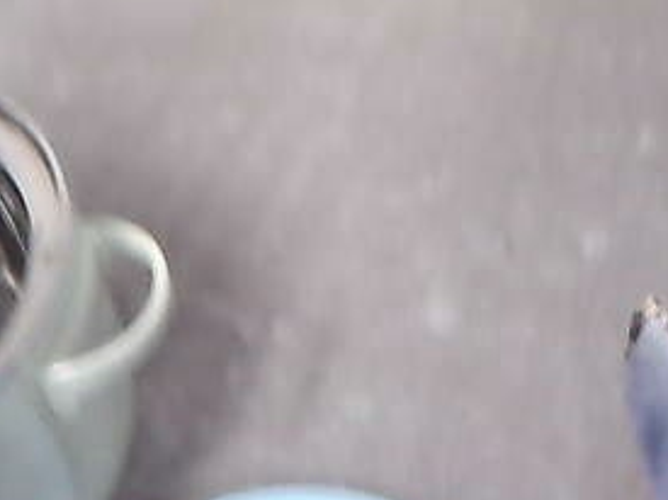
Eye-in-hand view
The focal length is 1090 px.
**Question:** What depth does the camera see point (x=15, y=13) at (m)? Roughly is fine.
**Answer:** Point (x=15, y=13) sits about 0.73 metres away.

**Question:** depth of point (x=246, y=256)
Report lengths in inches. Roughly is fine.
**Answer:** Estimated at 22 inches.

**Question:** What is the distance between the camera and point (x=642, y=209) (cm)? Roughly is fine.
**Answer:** Maybe 57 centimetres.

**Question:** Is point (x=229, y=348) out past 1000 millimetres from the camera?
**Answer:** no

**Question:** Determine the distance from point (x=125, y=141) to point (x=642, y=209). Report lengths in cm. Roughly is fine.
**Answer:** Around 29 centimetres, point to point.

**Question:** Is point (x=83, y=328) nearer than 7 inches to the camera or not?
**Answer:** no

